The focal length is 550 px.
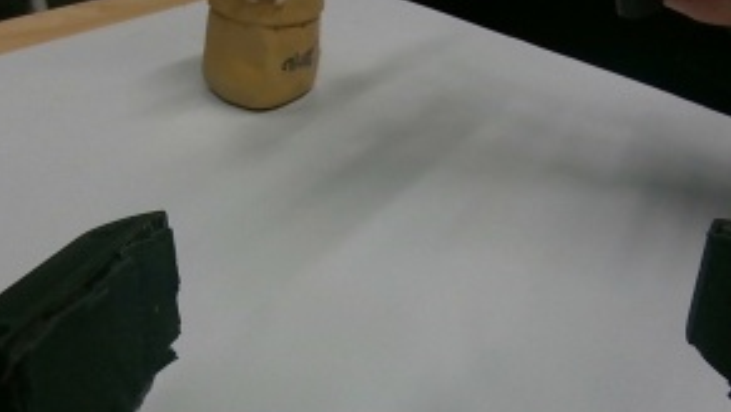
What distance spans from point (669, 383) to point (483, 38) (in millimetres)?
405

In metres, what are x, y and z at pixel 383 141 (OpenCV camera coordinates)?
(0.013, -0.044, 0.377)

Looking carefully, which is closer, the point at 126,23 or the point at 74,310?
the point at 74,310

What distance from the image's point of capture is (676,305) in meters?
0.290

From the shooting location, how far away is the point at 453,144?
0.387 metres

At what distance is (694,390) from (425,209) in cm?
16.4

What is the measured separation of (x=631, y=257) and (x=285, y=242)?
20.2 centimetres

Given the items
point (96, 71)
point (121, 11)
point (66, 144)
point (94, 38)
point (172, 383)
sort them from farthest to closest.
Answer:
point (121, 11), point (94, 38), point (96, 71), point (66, 144), point (172, 383)

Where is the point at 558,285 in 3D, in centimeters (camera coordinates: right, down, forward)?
(10.4, 4.3, 28.9)

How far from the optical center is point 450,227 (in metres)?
0.315

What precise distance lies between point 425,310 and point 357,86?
9.05 inches

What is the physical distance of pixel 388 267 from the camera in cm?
28.2

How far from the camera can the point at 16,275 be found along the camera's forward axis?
246mm

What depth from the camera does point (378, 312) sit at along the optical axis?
257 millimetres

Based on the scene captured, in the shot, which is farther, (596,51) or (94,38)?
(596,51)

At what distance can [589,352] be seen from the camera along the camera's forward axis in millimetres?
255

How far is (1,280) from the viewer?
24.2cm

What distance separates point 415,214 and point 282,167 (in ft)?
0.287

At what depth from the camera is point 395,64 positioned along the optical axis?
482 mm

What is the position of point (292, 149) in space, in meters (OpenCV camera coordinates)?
(-0.046, -0.036, 0.354)

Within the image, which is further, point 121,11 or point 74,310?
point 121,11

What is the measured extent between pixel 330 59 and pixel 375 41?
0.222 ft

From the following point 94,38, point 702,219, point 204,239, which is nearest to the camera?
point 204,239
